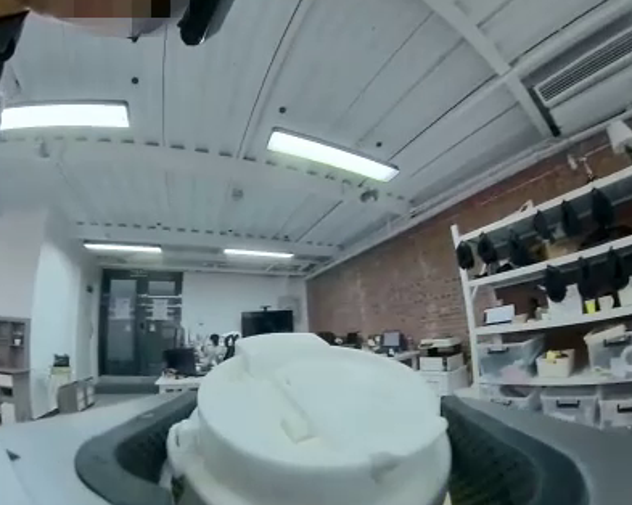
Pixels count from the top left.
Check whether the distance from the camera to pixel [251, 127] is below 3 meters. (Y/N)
Y
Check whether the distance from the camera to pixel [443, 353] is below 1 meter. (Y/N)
N
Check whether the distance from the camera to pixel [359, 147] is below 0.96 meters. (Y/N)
N
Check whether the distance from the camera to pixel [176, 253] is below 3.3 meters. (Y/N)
N
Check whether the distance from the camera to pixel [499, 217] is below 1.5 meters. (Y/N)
N
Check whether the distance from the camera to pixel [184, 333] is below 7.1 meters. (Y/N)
Y
